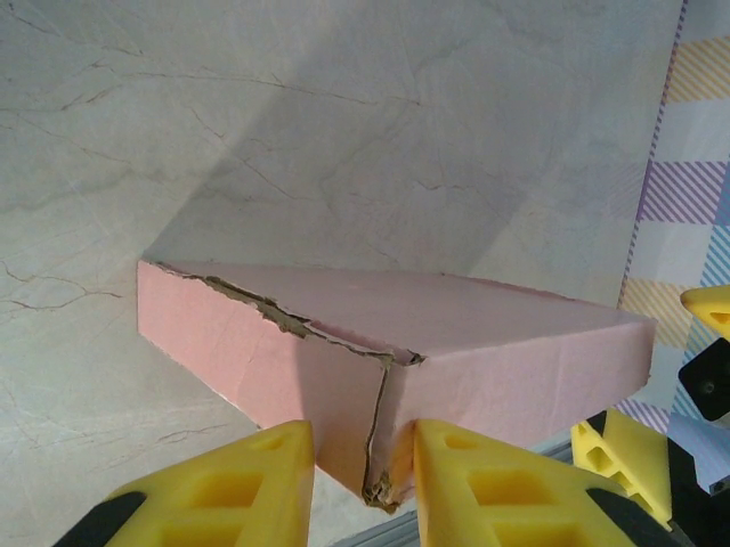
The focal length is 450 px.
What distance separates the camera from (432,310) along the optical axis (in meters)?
0.14

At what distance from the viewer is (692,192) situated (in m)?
0.63

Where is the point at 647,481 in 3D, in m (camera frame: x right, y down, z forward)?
(0.134, 0.096, 0.205)

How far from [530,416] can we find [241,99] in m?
0.17

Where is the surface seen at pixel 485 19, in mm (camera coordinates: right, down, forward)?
(85, -171, 297)

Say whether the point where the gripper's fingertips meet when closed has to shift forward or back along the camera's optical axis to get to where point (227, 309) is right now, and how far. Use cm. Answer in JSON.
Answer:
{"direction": "forward", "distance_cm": 3.0}

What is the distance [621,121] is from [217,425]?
0.53 meters

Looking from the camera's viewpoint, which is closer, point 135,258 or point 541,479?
point 541,479

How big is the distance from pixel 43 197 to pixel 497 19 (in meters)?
0.30

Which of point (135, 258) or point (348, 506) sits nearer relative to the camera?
point (135, 258)

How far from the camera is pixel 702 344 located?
0.60 meters

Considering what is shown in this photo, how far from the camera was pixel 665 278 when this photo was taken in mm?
638

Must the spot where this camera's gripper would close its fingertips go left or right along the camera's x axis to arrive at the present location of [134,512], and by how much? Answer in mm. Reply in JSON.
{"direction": "left", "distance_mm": 30}

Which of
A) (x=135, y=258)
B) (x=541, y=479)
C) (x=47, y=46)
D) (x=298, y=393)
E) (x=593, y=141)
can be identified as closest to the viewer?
(x=541, y=479)

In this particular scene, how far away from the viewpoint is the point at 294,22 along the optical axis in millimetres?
201

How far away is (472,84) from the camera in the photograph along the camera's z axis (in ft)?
0.98

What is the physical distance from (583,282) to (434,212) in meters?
0.30

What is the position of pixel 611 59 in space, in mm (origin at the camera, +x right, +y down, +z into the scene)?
(261, -222, 457)

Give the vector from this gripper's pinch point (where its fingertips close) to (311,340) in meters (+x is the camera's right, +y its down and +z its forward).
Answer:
(-0.011, -0.021, 0.004)

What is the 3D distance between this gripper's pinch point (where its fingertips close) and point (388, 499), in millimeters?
12

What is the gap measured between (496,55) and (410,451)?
307 mm

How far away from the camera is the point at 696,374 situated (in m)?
0.27

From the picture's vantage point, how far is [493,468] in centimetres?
7.0

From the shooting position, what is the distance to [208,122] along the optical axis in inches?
7.17

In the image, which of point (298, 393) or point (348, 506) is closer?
point (298, 393)

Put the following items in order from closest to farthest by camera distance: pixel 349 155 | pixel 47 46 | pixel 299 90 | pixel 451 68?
pixel 47 46
pixel 299 90
pixel 349 155
pixel 451 68

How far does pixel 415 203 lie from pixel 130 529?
246mm
